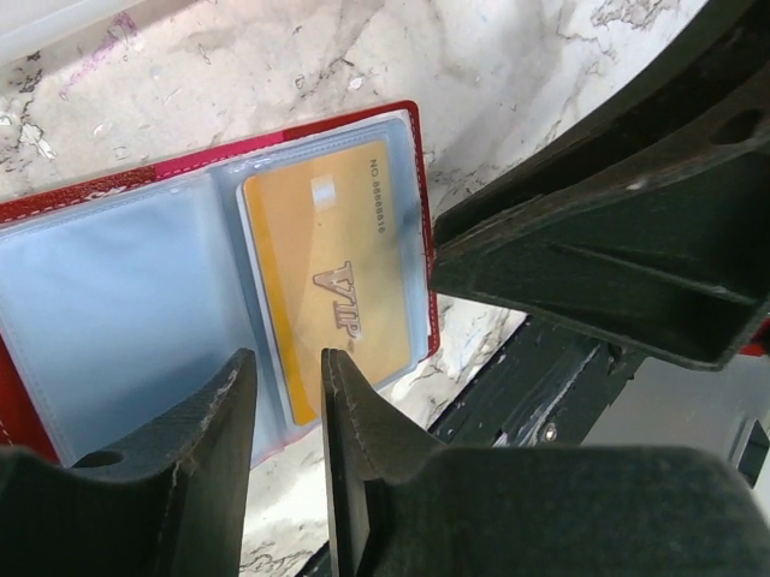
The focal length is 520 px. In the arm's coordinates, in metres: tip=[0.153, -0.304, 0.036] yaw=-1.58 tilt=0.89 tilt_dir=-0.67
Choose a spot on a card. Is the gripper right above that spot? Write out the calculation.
Card: at (320, 201)
Going straight down, the gripper lands at: (259, 346)
Offset right in the picture ~ 0.024 m
Offset up in the picture ~ 0.044 m
Picture right, in the arm's axes = (cos(yaw), sin(yaw)) = (cos(-1.58), sin(-1.58)) = (-0.009, -1.000)
Picture up, in the arm's axes = (-sin(yaw), cos(yaw)) = (1.000, -0.009)
Move = offset right * picture right + offset up * picture up = 0.024 * (-0.009, -1.000) + 0.044 * (1.000, -0.009) = (0.044, -0.024) m
Goal = tip + move = (0.153, -0.304) + (0.044, -0.024) = (0.197, -0.328) m
Length of the move = sqrt(0.044**2 + (-0.024)**2) = 0.050 m
Lined up (within 0.02 m)? 0.050 >= 0.02, so no
